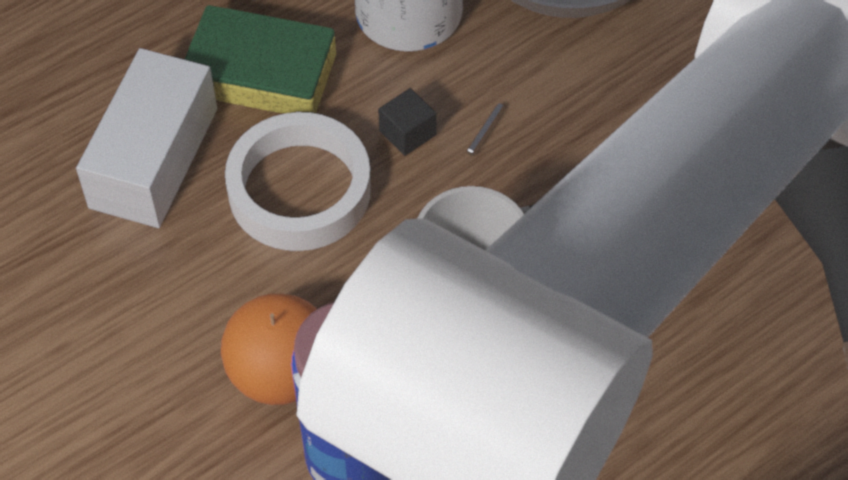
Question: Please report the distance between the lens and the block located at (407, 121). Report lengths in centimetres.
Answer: 118 cm

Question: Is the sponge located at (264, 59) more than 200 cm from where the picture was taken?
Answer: No

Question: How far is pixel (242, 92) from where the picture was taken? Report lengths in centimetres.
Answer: 120 cm

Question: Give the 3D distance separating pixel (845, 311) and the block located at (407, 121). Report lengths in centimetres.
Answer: 34 cm

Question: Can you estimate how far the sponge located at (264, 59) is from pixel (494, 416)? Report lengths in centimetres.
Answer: 71 cm

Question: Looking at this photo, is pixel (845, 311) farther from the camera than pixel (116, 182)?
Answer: No

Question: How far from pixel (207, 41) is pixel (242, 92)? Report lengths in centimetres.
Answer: 5 cm

